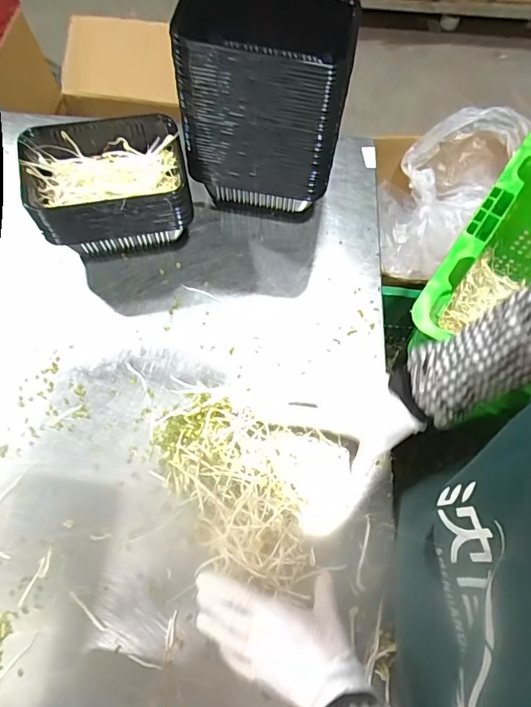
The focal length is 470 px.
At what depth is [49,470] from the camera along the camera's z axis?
531 mm

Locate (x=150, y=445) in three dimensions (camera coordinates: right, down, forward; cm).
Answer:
(-13.4, 10.7, 54.6)

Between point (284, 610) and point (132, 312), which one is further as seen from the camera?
point (132, 312)

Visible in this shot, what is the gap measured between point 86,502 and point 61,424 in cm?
9.6

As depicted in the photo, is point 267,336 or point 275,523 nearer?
point 275,523

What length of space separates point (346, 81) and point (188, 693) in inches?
25.25

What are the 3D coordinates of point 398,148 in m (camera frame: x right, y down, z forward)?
(0.353, -0.544, 1.252)

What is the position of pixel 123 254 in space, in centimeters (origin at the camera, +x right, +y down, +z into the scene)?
(-19.5, -13.6, 65.4)

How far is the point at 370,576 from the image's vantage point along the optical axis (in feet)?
1.619

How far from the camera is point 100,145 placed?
0.618 m

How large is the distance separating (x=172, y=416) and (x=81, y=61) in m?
1.099

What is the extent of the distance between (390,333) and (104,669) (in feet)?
2.687

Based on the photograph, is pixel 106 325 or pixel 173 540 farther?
pixel 106 325

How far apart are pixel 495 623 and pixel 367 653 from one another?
296 mm

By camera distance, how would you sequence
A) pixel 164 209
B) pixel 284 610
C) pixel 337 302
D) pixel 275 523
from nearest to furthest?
pixel 284 610 → pixel 275 523 → pixel 164 209 → pixel 337 302

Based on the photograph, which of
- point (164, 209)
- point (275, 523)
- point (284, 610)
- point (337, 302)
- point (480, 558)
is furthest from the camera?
point (337, 302)

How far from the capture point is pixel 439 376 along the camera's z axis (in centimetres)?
44.1

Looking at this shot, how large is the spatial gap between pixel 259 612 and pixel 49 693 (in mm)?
220

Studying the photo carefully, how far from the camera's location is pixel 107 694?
448 millimetres

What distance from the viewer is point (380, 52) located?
220.7 centimetres

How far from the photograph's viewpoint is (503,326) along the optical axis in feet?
1.322

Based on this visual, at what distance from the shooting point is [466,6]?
2271 mm

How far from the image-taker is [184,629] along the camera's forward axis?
473 millimetres
